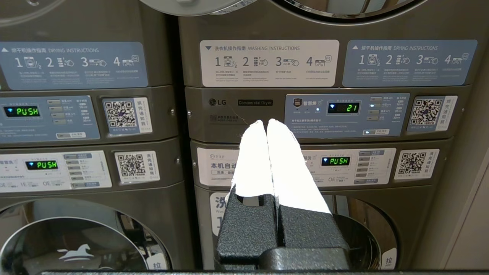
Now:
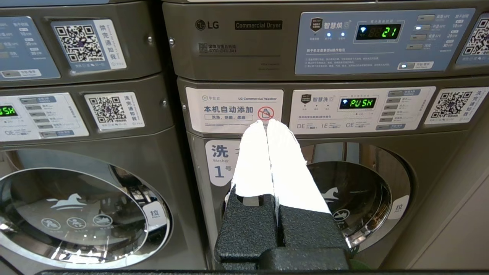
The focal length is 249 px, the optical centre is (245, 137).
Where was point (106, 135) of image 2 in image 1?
[125, 187]
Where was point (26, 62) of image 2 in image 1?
[77, 126]
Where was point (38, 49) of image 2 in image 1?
[89, 118]
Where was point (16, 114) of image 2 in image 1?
[57, 167]
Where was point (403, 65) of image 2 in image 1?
[367, 132]
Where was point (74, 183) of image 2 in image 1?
[87, 233]
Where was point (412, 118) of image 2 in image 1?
[383, 174]
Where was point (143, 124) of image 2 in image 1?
[158, 178]
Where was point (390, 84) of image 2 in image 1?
[359, 146]
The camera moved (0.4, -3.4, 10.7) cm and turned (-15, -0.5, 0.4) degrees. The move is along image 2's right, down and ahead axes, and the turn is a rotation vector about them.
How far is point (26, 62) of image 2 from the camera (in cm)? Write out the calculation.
In image 1: (77, 126)
Lens distortion: small
Corrected for the turn = (77, 126) rotated by (15, 0.5, -0.4) degrees = (72, 60)
Shift in x = 72 − 26 = 46 px
Pixels from centre = 72 − 245 = -173 px
Depth = (focal length × move right − pixels from centre × move ahead) ÷ shift = (249 × 0.4 − (-173) × 10.7) ÷ 46 = (99.6 − (-1851.1)) ÷ 46 = 1950.7 ÷ 46 = 42.4 cm
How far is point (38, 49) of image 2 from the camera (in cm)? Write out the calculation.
In image 1: (89, 118)
Lens distortion: small
Corrected for the turn = (89, 118) rotated by (15, 0.5, -0.4) degrees = (83, 51)
Shift in x = 83 − 38 = 45 px
Pixels from centre = 83 − 245 = -162 px
Depth = (focal length × move right − pixels from centre × move ahead) ÷ shift = (249 × 0.4 − (-162) × 10.7) ÷ 45 = (99.6 − (-1733.4)) ÷ 45 = 1833 ÷ 45 = 40.7 cm
